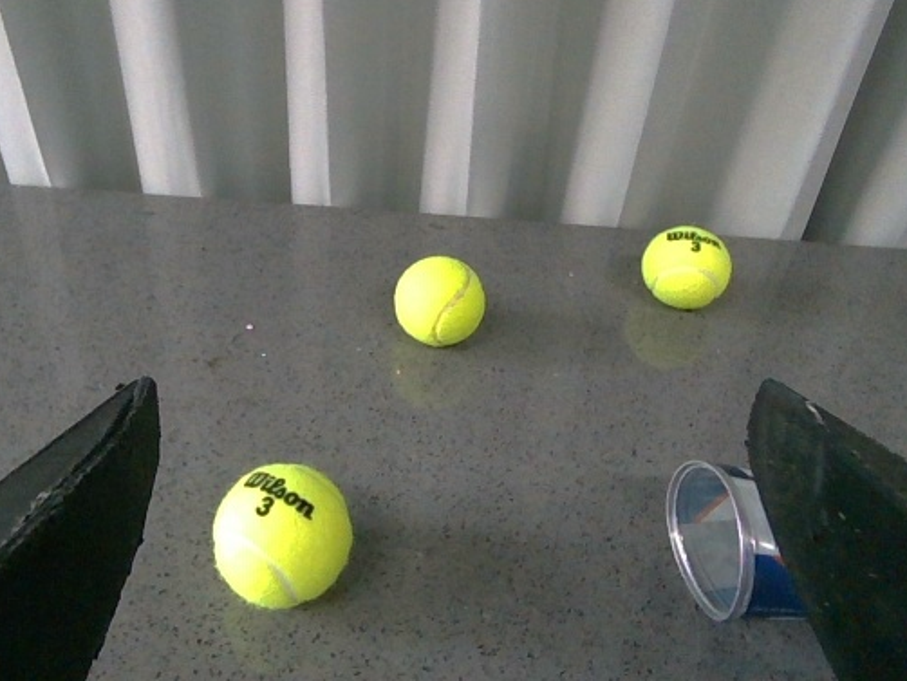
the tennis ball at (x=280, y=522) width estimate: 2.6 in
